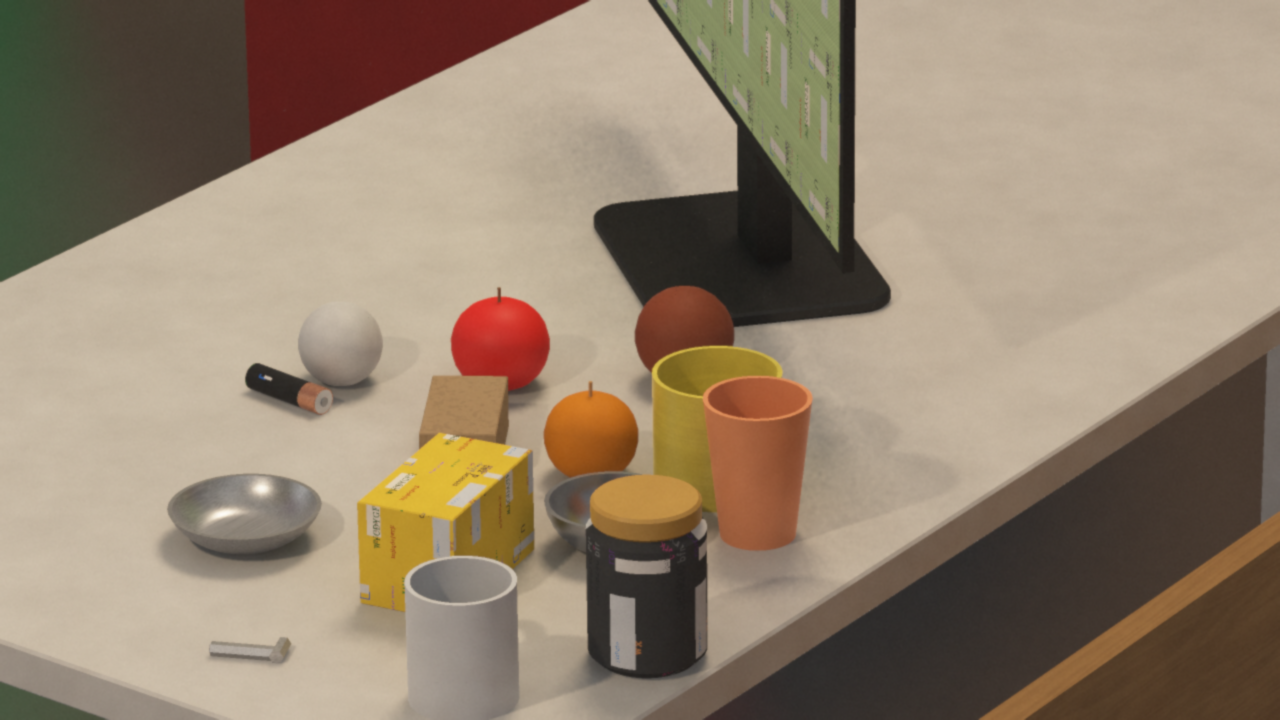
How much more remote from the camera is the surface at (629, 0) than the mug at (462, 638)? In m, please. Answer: My estimate is 1.15 meters.
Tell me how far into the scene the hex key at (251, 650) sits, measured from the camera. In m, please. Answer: That's 3.42 meters.
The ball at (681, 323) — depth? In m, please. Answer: Close to 3.75 meters.
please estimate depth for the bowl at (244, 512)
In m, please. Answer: The bowl at (244, 512) sits about 3.60 meters away.
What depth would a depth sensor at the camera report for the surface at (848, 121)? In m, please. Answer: The depth is 3.64 meters.
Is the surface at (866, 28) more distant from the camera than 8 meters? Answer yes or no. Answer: No
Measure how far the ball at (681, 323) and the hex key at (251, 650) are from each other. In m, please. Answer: Looks like 0.46 meters.
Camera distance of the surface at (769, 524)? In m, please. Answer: The surface at (769, 524) sits about 3.55 meters away.
